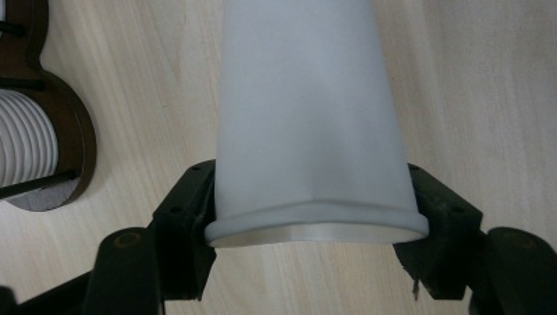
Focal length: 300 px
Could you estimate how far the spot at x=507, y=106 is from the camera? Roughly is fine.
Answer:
Around 16 cm
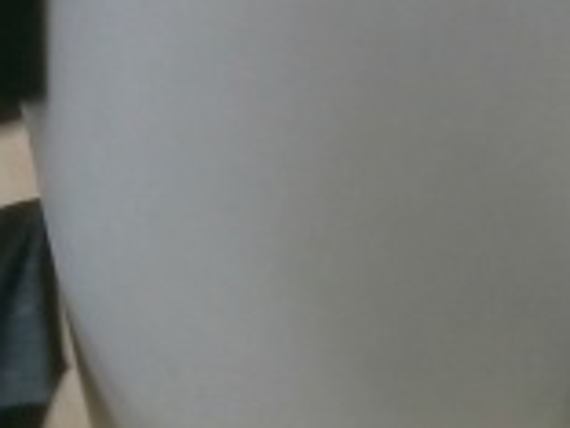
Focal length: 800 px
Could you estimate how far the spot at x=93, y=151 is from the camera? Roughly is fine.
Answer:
Around 6 cm
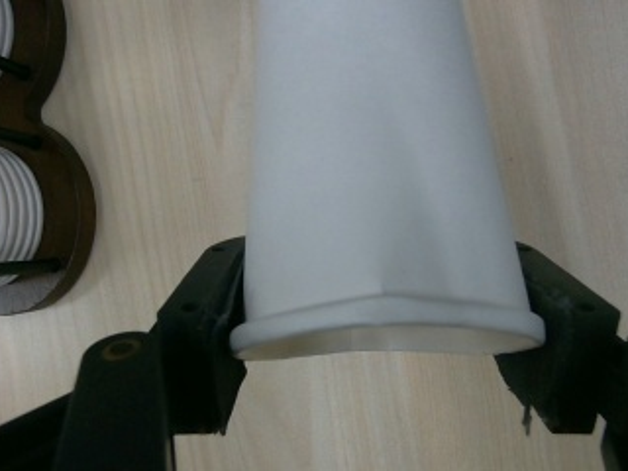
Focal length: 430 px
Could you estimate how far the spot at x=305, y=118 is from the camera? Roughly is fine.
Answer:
Around 7 cm
